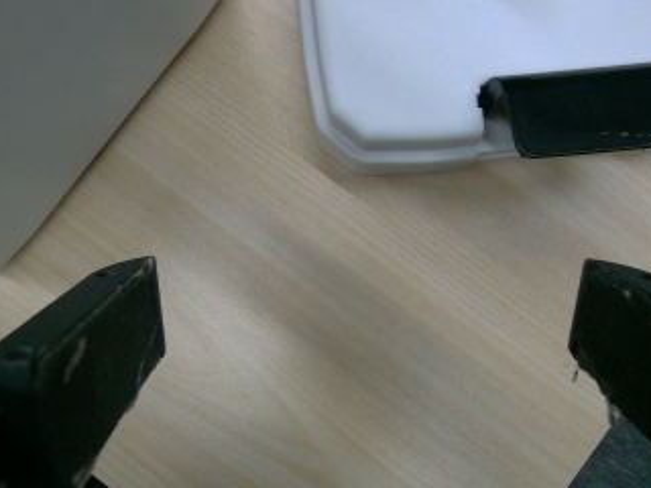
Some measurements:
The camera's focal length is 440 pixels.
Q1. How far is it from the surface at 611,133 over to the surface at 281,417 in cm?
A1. 14.7

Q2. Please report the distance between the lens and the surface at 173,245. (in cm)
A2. 17.3

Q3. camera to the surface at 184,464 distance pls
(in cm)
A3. 17.0

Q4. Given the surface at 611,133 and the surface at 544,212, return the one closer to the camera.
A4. surface at 611,133

